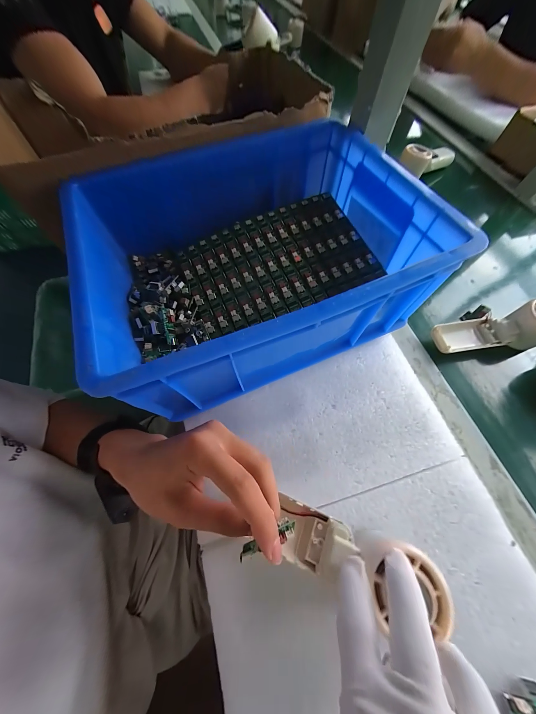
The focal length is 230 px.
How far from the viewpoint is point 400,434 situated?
0.812ft

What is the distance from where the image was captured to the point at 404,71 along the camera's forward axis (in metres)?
0.24

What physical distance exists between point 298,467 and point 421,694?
0.465 feet

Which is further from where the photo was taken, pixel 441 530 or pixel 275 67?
pixel 275 67

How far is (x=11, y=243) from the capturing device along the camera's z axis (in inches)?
53.82

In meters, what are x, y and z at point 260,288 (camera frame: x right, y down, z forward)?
(-0.009, -0.079, 0.268)

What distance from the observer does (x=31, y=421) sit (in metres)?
0.25

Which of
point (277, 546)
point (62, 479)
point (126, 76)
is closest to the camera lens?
point (277, 546)

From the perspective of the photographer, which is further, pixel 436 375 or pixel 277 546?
pixel 436 375

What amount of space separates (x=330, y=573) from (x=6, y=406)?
337mm

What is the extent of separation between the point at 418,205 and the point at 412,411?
0.21 meters

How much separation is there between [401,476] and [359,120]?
1.311ft

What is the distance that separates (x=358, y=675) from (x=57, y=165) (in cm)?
44.7

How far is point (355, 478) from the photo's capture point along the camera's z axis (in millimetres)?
230

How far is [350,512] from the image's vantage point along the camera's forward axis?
21.8cm

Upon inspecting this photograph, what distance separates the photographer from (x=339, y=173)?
313 mm

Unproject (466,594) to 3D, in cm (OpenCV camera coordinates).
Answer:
(16.7, 20.0, 19.4)

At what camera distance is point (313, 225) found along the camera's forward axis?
289 mm

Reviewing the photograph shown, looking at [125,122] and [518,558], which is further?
[125,122]

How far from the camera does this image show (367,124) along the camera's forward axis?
0.27 metres

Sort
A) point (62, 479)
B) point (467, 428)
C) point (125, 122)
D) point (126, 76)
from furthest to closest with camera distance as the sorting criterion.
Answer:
point (126, 76) > point (125, 122) > point (467, 428) > point (62, 479)

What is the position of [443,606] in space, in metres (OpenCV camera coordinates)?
(0.115, 0.163, 0.150)

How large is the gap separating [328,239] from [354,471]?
10.39 inches
